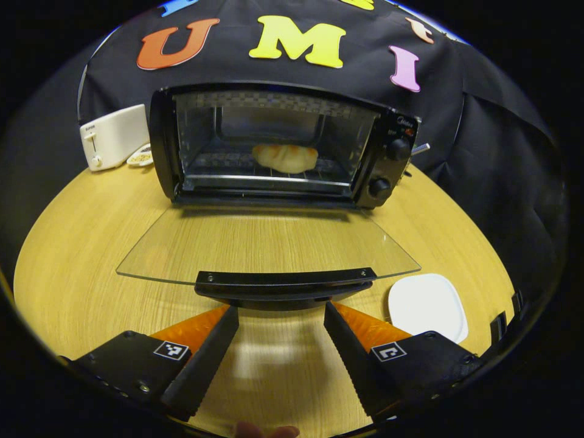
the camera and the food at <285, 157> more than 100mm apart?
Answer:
Yes
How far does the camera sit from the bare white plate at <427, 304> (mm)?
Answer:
155mm
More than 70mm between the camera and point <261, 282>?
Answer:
Yes
